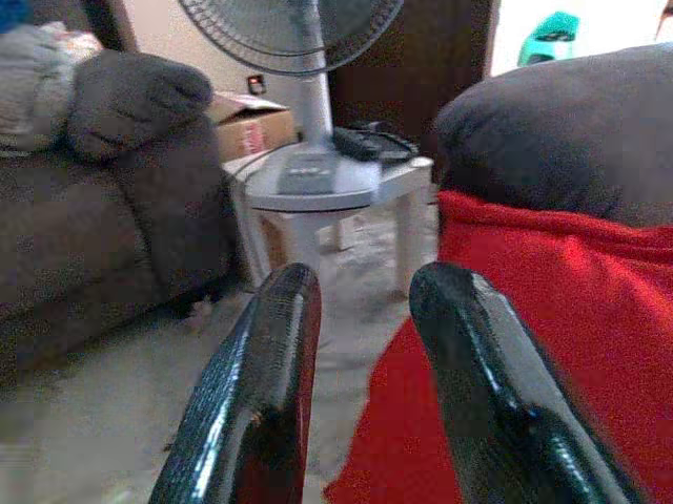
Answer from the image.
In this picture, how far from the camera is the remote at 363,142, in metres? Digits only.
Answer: 0.767
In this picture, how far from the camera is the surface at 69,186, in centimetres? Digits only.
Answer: 76.6
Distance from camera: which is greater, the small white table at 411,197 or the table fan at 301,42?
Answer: small white table
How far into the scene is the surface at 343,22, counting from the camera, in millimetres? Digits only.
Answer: 593
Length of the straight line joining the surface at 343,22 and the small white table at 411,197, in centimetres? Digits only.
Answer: 38.3
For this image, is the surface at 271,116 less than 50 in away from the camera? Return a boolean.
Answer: True
